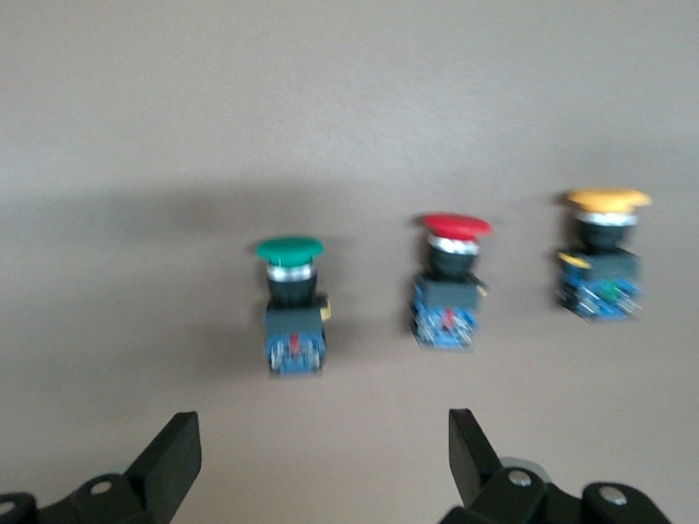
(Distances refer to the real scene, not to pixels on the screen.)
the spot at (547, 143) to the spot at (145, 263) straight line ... 25.5 cm.
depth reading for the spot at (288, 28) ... 23.2 cm.
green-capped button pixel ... (292, 306)
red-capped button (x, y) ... (450, 289)
